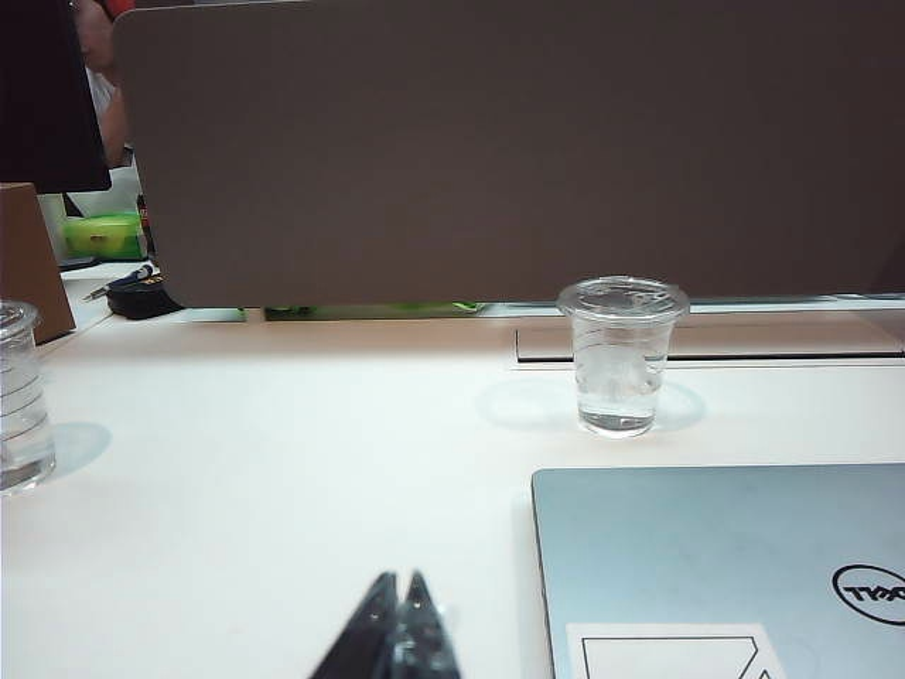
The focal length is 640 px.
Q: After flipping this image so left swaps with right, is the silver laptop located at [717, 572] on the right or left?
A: Left.
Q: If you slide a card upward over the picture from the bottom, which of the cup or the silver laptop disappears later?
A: The cup.
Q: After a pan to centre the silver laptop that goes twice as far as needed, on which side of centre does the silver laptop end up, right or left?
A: Left.
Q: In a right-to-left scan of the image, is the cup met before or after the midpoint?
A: Before.
